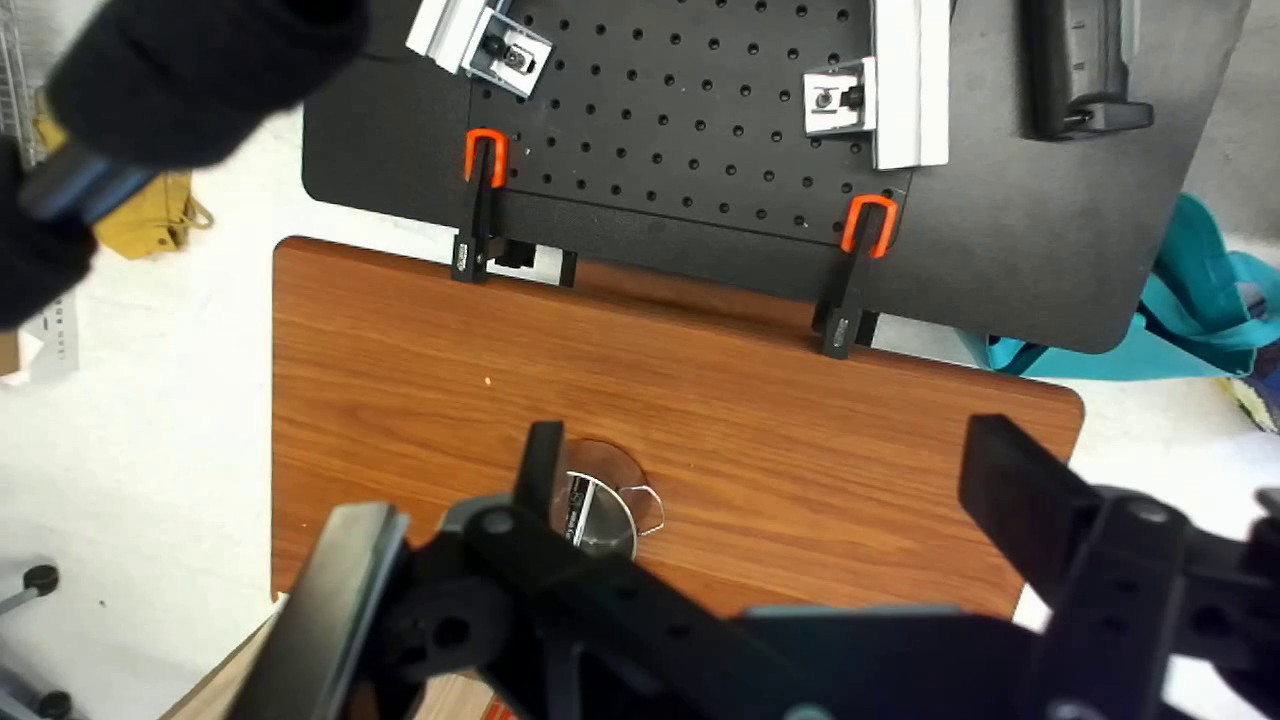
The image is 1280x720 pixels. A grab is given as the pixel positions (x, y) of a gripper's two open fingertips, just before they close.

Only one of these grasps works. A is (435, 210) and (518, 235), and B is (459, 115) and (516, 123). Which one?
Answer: A

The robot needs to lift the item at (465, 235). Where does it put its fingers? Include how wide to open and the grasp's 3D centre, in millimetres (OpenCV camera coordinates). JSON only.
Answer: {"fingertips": [[453, 202], [505, 214]], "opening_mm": 39, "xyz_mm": [-115, -110, 519]}

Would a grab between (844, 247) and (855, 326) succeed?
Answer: No

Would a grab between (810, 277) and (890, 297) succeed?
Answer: Yes

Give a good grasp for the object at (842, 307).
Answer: [[824, 269], [881, 284]]

